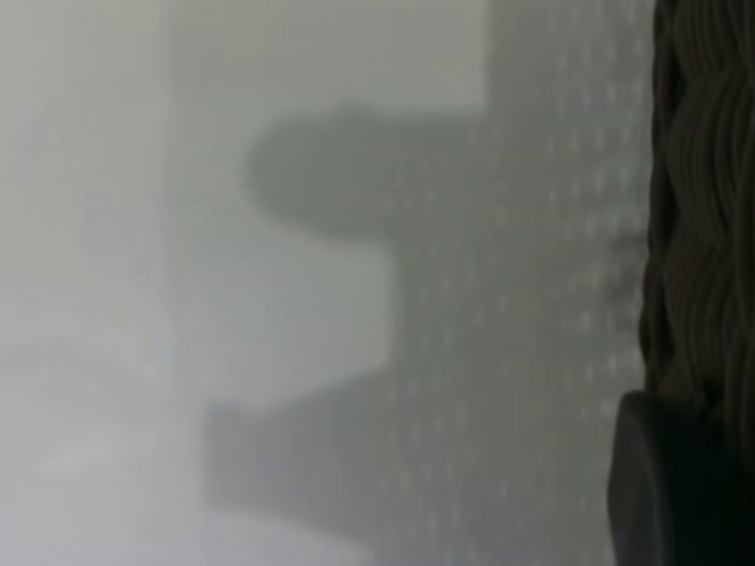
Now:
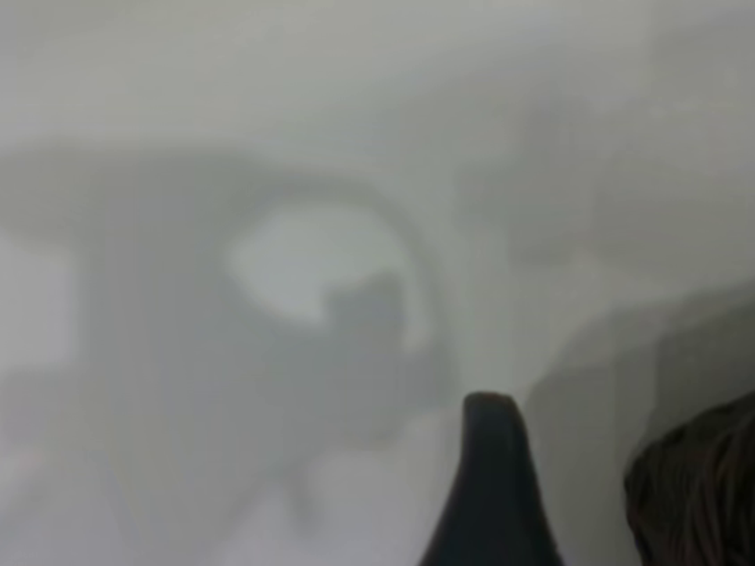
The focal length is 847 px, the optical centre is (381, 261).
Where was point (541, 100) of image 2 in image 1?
out of view
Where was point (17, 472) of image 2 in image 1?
out of view
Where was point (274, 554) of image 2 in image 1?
out of view
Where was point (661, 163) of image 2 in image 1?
out of view
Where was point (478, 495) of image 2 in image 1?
on the gripper
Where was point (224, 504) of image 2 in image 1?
out of view
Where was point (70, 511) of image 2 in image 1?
out of view
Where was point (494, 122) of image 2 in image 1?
out of view
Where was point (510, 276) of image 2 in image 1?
out of view
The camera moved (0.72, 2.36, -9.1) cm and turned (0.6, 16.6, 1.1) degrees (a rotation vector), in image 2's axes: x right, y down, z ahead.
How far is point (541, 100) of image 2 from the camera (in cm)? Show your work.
In image 1: out of view, so can't triangulate
Estimated depth ~ 33.6 cm
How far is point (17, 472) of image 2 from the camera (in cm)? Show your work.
In image 1: out of view, so can't triangulate
Estimated depth ~ 29.0 cm
